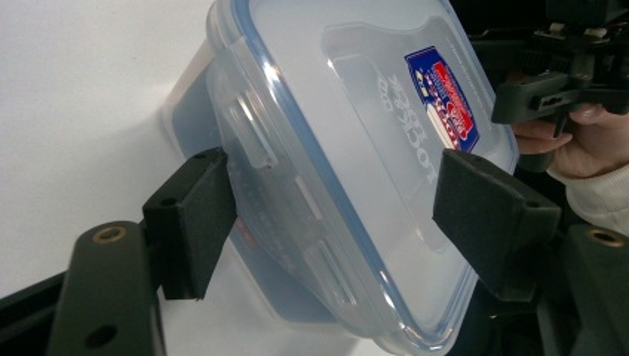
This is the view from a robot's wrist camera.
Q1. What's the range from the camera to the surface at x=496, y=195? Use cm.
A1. 7.9

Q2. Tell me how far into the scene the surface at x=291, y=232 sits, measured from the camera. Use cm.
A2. 8.5

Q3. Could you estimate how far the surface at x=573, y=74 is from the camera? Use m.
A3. 0.186

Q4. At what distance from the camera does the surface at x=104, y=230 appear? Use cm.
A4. 7.0

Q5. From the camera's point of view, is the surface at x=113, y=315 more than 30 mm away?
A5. Yes.

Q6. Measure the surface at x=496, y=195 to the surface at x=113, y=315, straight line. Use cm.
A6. 8.3

